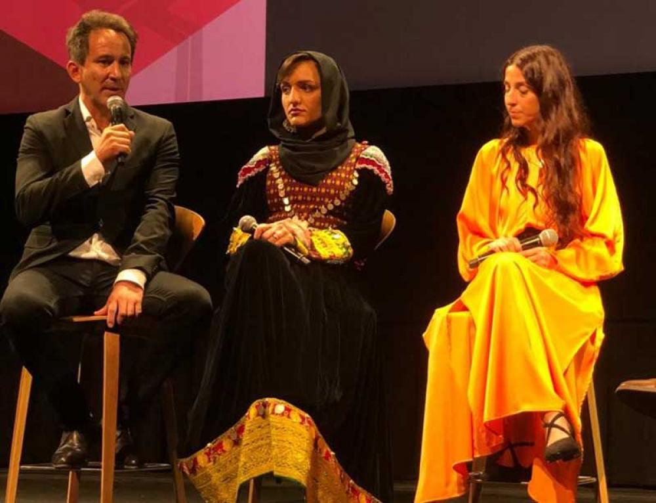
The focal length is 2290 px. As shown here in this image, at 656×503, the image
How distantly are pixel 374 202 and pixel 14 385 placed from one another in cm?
336

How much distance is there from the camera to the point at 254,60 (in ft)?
29.6

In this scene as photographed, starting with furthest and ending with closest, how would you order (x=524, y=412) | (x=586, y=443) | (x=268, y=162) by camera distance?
(x=586, y=443) → (x=268, y=162) → (x=524, y=412)

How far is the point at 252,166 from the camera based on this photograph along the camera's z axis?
23.2ft

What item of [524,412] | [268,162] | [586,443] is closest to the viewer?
[524,412]

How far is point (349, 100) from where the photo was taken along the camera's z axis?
8.75 meters

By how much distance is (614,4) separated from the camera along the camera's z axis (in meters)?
7.92

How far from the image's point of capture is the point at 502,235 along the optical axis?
6.76 metres

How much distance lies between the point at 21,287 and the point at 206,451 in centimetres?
67

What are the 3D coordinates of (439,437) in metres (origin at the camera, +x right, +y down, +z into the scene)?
(0.30, 0.50, 6.21)

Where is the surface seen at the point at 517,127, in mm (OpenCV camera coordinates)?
(568, -373, 6862)

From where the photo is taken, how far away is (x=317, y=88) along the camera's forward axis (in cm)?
693

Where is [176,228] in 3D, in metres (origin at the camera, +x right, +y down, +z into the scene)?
(-0.46, -0.07, 6.99)

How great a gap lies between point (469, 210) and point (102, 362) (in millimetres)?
2581

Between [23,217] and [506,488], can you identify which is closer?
[23,217]

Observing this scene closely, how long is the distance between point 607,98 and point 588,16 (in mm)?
310

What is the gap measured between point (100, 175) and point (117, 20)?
2.29 feet

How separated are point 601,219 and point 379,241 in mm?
769

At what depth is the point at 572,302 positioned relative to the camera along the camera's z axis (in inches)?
241

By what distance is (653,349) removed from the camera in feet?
27.0

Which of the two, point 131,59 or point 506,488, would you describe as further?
point 506,488

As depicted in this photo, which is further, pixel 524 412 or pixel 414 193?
pixel 414 193

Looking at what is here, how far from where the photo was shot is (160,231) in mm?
6560
